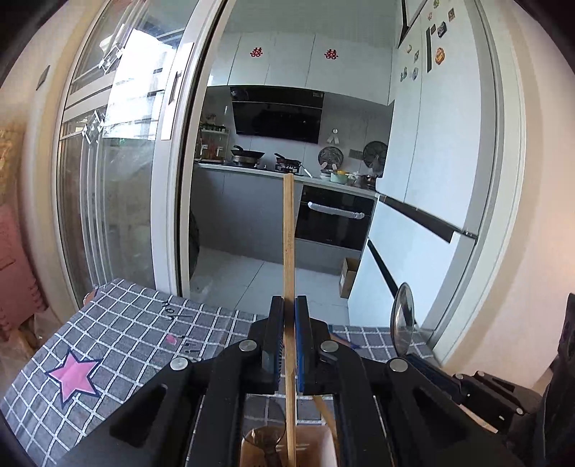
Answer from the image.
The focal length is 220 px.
> What's the distance to the spot at (304, 391) from the camera position in meters? Return JSON.
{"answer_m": 0.068}
> I need to know which is nearer the camera, the spot at (327, 114) or the spot at (126, 372). Return JSON.
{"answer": "spot at (126, 372)"}
> Would you say the spot at (422, 152) sits under 0.4 m away from the camera? Return JSON.
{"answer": false}
